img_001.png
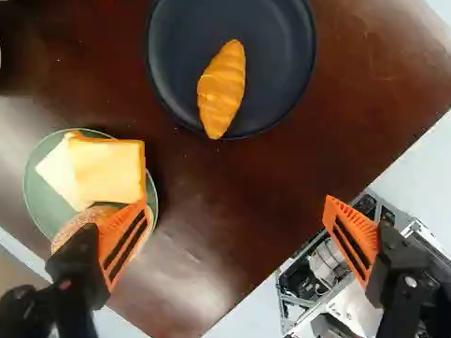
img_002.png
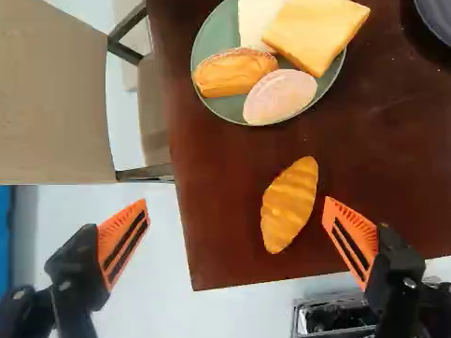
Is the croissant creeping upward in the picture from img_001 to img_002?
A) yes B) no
B

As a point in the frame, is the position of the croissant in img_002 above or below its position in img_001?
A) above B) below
B

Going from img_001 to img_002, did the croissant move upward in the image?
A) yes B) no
B

